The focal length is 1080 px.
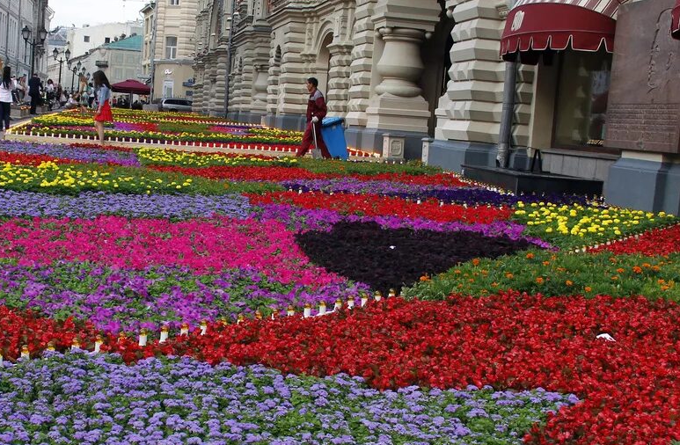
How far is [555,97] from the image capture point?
853 inches

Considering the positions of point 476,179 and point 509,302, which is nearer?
point 509,302

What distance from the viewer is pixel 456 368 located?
6.07 m

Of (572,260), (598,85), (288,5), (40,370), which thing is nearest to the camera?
(40,370)

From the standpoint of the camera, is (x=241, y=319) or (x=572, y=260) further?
(x=572, y=260)

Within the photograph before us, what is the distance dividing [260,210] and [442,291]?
496 centimetres

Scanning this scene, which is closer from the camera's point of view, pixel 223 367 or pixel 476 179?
pixel 223 367

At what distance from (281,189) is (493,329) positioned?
839 centimetres

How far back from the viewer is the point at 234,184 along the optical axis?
15200 millimetres

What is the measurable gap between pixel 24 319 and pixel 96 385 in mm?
1555

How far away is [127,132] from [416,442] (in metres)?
23.3

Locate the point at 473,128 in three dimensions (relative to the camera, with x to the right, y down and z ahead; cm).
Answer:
(270, -189, 2268)

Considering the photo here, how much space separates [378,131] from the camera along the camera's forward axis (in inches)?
1144

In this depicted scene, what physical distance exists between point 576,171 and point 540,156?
737mm

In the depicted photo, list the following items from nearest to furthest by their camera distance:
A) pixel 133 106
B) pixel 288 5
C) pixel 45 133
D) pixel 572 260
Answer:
pixel 572 260 → pixel 45 133 → pixel 288 5 → pixel 133 106

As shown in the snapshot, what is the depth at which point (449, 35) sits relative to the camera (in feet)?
110

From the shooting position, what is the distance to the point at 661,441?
188 inches

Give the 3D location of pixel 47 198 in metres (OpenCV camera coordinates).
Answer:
(-3.49, -0.30, 12.68)

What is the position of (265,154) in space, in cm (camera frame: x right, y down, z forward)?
(-180, -163, 2612)

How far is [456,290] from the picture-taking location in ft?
27.6

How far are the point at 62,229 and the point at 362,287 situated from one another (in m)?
3.45

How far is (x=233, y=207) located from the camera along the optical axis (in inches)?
516

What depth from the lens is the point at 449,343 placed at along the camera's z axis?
21.8 feet
